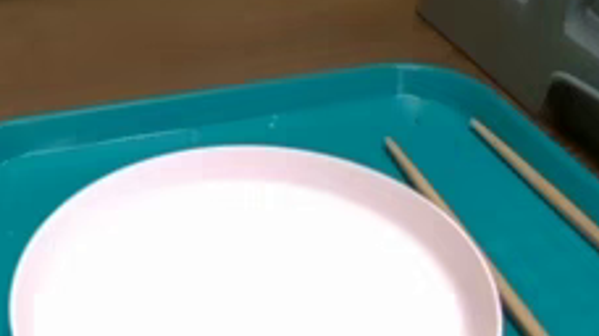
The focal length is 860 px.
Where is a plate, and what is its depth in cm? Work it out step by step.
Location: (258, 308)
Endpoints: (11, 322), (500, 322)
Size in pixels = 500 - 11 = 489 px
True size: about 18.3 cm
Distance = focal length * true size / size in pixels = 860 * 18.3 / 489 = 32.2 cm
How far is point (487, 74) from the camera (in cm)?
53.3
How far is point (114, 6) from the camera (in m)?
0.601
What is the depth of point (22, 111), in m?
0.477
